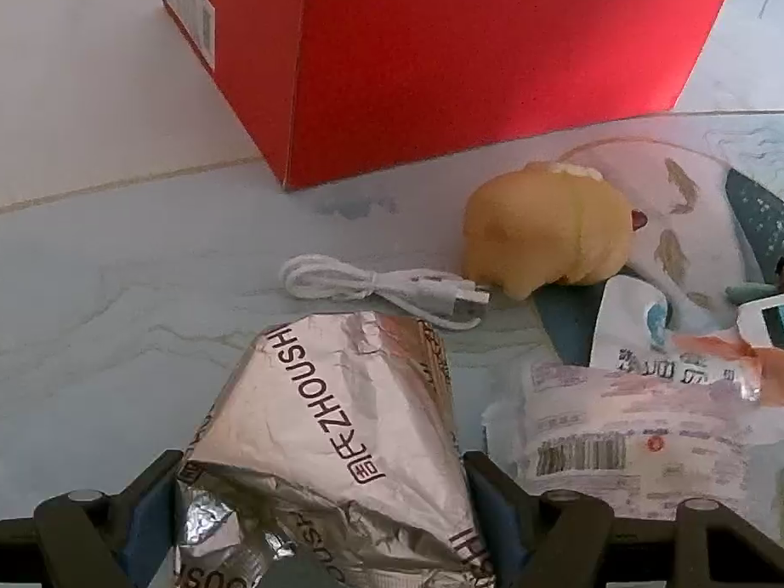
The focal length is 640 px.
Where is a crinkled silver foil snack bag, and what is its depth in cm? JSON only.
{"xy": [322, 456], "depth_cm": 11.9}
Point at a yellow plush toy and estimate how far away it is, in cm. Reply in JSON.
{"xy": [544, 221], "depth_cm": 21.6}
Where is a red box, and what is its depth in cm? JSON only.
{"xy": [379, 2], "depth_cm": 21.0}
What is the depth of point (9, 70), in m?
0.320
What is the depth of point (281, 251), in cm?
25.0
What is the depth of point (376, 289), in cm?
23.3
